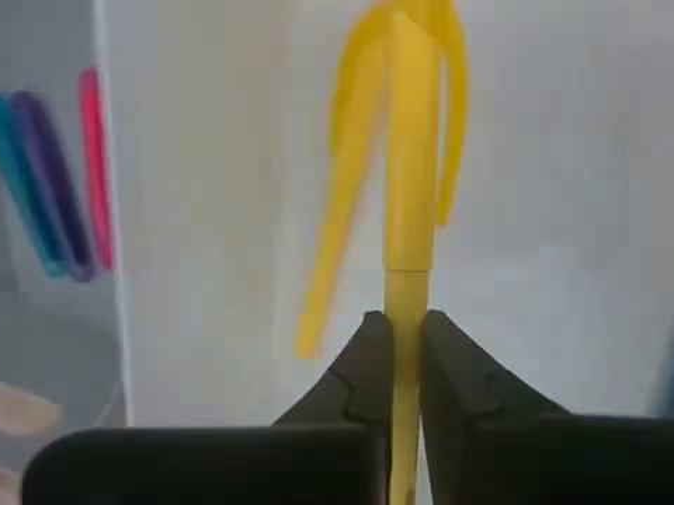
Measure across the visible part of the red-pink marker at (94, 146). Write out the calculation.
Real size ~ 9.1 cm
Edge pixels: (87, 69), (105, 268)
Size in pixels = sqrt((105 - 87)**2 + (268 - 69)**2) = 200 px
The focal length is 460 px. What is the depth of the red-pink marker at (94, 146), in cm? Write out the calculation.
Depth = focal length * real size / size in pixels = 460 * 9.1 / 200 = 20.9 cm
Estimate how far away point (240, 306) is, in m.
0.177
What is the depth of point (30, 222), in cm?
22.9
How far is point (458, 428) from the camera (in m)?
0.065
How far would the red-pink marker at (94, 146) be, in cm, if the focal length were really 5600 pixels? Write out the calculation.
Depth = focal length * real size / size in pixels = 5600 * 9.1 / 200 = 254.8 cm
